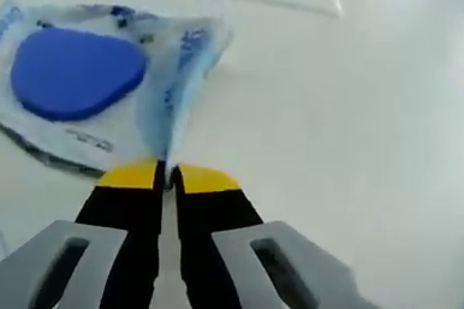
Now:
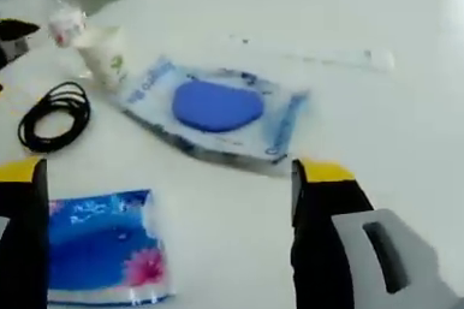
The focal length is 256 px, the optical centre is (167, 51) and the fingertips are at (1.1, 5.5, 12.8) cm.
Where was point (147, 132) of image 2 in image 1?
out of view
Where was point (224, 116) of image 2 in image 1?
[82, 88]
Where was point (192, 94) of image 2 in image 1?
[39, 53]
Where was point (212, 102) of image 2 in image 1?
[65, 65]
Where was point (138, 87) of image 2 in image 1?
out of view
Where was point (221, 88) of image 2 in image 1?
[81, 38]
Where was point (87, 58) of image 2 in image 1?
out of view
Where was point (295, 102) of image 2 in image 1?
[188, 53]
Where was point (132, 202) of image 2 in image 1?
out of view
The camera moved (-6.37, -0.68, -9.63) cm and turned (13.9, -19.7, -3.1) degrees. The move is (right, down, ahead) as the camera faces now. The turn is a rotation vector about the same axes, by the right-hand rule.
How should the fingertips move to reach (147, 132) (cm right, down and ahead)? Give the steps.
In image 1: out of view, so can't triangulate
Estimated depth ≈ 26.8 cm
Right of the camera ≈ -2.2 cm
Down from the camera ≈ 8.9 cm
From the fingertips = (right, down, depth) − fingertips = (-2.2, 8.9, 26.8) − (1.1, 5.5, 12.8) = (-3.3, 3.4, 14.0) cm
Between the fingers? no
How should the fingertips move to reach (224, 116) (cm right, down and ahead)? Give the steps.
In image 1: (82, 88)
Lens distortion: too large to triangulate
Estimated depth ≈ 24.8 cm
Right of the camera ≈ 5.7 cm
Down from the camera ≈ 6.5 cm
From the fingertips = (right, down, depth) − fingertips = (5.7, 6.5, 24.8) − (1.1, 5.5, 12.8) = (4.6, 1.0, 12.0) cm
Between the fingers? no
